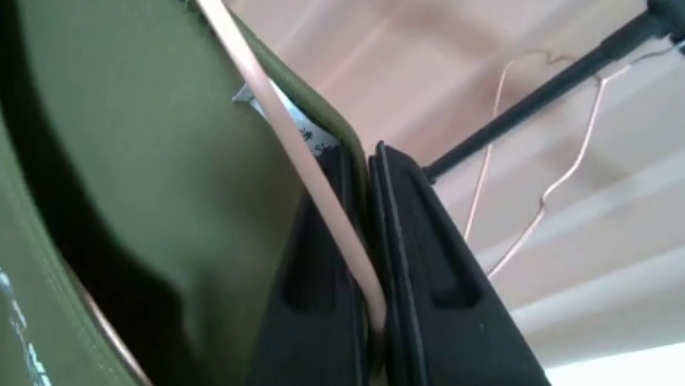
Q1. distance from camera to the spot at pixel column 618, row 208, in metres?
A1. 0.80m

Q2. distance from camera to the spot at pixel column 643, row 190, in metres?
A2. 0.76m

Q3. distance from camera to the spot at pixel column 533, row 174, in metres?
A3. 0.79m

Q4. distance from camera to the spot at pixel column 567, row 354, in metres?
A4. 1.11m

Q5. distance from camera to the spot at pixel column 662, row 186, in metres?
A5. 0.75m

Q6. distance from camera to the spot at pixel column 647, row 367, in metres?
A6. 0.99m

